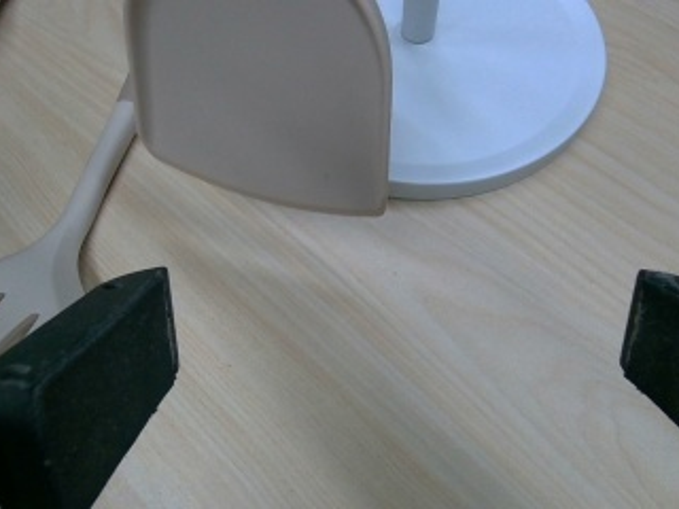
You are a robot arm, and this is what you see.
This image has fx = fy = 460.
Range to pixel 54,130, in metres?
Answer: 0.251 metres
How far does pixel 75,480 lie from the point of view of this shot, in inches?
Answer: 2.5 inches
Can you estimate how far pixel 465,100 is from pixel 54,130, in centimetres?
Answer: 21.8 centimetres
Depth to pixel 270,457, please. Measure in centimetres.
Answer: 17.7 centimetres
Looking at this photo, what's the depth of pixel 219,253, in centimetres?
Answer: 21.5 centimetres
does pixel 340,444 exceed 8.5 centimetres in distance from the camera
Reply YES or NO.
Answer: YES
